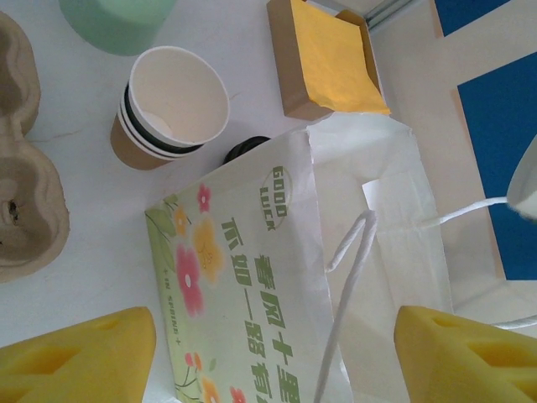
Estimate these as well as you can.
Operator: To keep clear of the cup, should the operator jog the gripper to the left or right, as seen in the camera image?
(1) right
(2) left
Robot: 1
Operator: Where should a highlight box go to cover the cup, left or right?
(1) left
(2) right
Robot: 1
